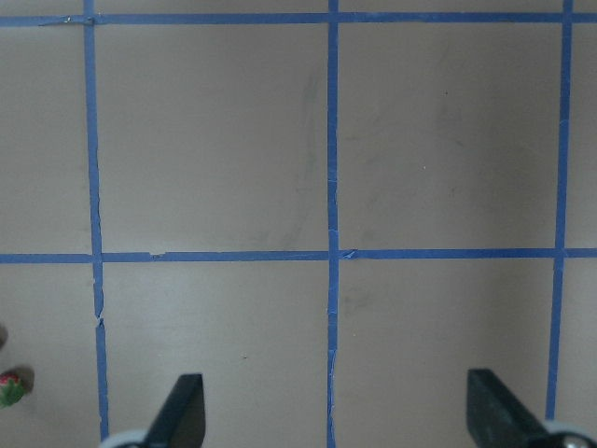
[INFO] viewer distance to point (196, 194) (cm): 44.1
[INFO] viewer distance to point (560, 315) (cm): 45.9
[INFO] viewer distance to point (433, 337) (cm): 45.9
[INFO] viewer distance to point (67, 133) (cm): 43.3
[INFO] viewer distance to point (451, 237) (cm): 44.9
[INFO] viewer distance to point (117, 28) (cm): 42.4
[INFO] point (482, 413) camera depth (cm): 13.3
